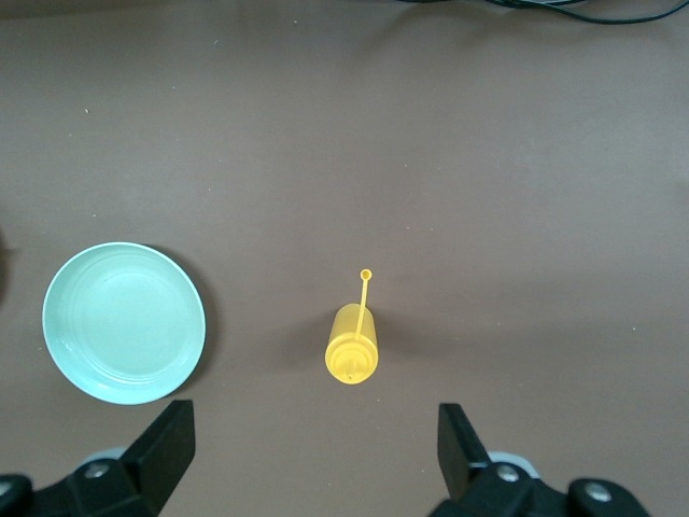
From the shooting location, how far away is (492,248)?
500mm

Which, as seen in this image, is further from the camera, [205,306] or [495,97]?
[205,306]

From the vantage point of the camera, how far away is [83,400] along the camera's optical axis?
1.750 feet

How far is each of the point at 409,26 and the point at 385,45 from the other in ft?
0.114

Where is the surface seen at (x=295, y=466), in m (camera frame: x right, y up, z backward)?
(-0.067, -0.266, -0.534)

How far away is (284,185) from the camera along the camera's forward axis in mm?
501

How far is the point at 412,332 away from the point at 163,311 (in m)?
0.309

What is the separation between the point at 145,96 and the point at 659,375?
71.3 centimetres

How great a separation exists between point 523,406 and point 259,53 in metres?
0.536

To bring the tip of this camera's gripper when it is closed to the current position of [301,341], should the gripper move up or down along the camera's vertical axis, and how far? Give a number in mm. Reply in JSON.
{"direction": "down", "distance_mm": 42}

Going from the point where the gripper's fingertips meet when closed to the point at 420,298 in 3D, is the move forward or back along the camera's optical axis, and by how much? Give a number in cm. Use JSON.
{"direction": "forward", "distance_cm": 34.4}

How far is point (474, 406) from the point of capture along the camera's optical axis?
0.519m

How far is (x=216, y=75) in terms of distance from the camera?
49.2cm

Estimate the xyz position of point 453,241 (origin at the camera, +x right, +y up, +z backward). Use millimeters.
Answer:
(128, 22, -501)

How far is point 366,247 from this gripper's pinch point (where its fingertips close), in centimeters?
35.1

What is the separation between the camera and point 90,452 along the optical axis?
0.540 metres

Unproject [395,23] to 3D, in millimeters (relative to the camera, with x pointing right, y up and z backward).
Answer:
(56, 275, -480)

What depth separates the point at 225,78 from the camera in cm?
49.2

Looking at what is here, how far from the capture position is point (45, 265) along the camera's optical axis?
51.9 cm

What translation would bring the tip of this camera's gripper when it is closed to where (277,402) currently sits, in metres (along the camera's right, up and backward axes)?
(-0.078, -0.120, -0.363)

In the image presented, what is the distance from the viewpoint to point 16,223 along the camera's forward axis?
0.515 meters

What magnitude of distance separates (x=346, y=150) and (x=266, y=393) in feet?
1.041

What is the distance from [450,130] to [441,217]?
10.2 cm
